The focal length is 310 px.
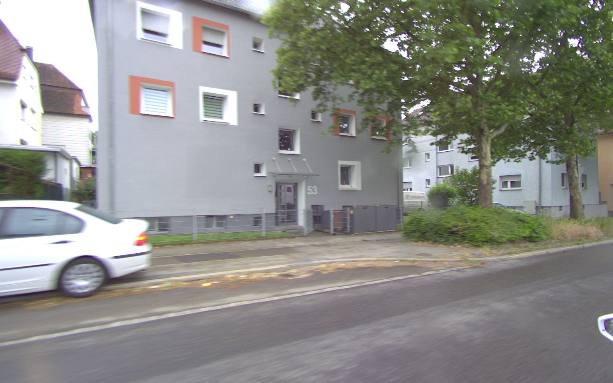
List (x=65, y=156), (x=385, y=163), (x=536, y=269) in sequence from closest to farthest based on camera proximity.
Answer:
(x=536, y=269)
(x=385, y=163)
(x=65, y=156)

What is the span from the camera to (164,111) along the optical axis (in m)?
13.1

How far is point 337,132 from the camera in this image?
17172 mm

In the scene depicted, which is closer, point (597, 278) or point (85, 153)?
point (597, 278)

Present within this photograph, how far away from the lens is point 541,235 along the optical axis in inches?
384

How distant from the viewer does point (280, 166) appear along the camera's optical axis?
1540cm

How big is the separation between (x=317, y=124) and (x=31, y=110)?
2762cm

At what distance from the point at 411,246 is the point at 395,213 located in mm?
10901

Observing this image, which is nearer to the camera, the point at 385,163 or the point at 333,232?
the point at 333,232

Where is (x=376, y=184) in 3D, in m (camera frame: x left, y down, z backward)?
(-4.03, -0.51, -18.61)

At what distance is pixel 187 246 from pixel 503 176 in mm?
26193

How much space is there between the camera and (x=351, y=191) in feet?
58.0

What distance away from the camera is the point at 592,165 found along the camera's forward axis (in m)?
27.7

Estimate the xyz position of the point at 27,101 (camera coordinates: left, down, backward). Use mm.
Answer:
(22890, -7195, -25554)

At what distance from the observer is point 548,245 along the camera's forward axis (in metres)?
9.06

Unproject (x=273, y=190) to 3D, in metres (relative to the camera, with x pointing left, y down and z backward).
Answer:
(1.70, -0.15, -15.17)

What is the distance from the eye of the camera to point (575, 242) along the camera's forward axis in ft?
32.1

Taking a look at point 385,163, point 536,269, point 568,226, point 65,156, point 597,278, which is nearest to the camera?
point 597,278

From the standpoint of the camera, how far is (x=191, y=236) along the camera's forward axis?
10.9m

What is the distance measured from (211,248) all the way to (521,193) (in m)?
25.3

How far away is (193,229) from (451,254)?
10.1m

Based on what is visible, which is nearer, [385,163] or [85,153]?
[385,163]

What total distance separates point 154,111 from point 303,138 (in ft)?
22.5
